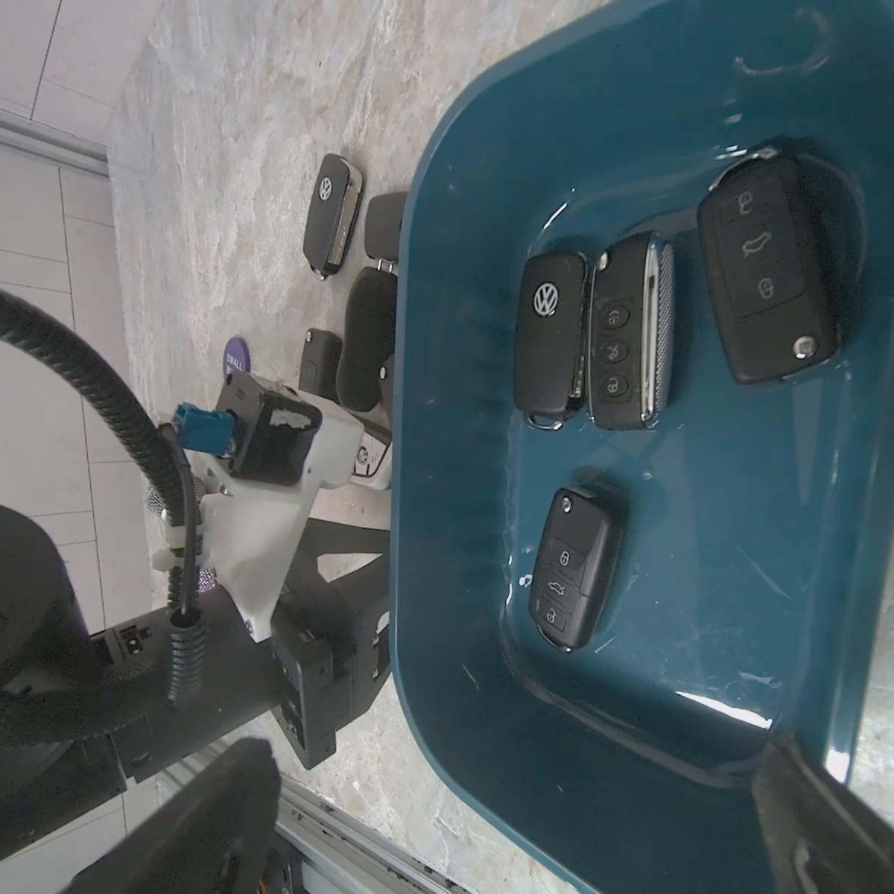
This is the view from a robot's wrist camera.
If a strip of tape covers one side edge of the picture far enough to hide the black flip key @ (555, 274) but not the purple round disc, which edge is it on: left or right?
Right.
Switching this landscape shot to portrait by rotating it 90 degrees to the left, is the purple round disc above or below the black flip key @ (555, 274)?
Below.
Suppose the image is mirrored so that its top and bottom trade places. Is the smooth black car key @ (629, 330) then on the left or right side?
Right.
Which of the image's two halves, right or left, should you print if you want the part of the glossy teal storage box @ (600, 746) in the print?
Right.
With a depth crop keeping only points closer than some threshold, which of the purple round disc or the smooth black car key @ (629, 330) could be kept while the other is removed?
The smooth black car key.
